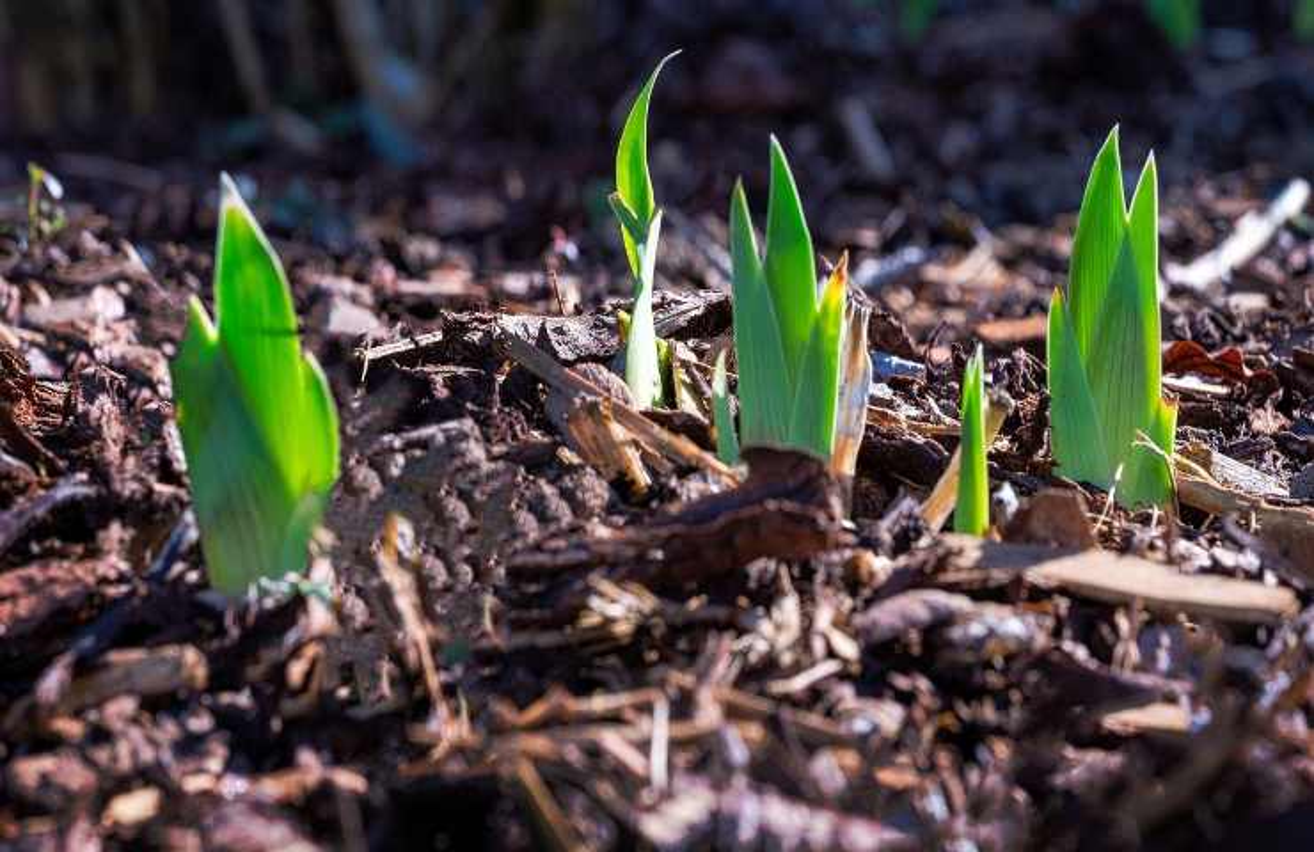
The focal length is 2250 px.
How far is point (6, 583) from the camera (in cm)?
44.4
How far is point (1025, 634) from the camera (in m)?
0.430
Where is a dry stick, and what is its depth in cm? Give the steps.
Pixel: (617, 410)
Opposite edges: (501, 339), (737, 483)
Size in pixels = sqrt((737 - 501)^2 + (483 - 339)^2) = 276 px
Physical size: about 6.0 cm
Distance from the camera = focal length * physical size / size in pixels = 2250 * 6.0 / 276 = 48.9 cm
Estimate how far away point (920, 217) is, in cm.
89.5
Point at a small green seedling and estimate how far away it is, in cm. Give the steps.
Pixel: (253, 414)
Opposite edges: (224, 176), (263, 577)
Size in pixels = sqrt((263 - 224)^2 + (577 - 176)^2) = 403 px
Physical size: about 7.7 cm
Distance from the camera = focal length * physical size / size in pixels = 2250 * 7.7 / 403 = 43.0 cm
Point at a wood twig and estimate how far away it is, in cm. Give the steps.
Pixel: (1242, 240)
Opposite edges: (1179, 286), (1307, 189)
Size in pixels = sqrt((1307 - 1179)^2 + (286 - 189)^2) = 161 px
Physical size: about 5.7 cm
Distance from the camera = focal length * physical size / size in pixels = 2250 * 5.7 / 161 = 79.7 cm
